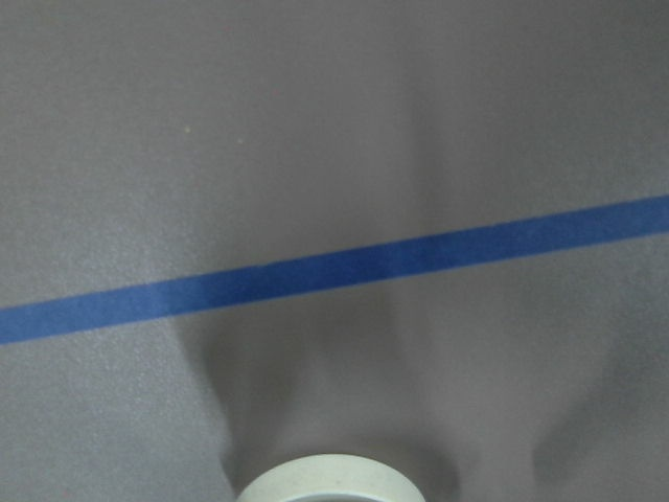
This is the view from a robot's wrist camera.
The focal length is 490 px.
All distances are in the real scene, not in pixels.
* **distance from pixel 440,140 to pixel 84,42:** 0.086 m
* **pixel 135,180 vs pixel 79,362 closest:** pixel 135,180
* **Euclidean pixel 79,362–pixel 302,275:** 0.072 m
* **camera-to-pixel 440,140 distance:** 0.121 m
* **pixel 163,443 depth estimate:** 0.156 m
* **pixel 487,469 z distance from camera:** 0.164 m
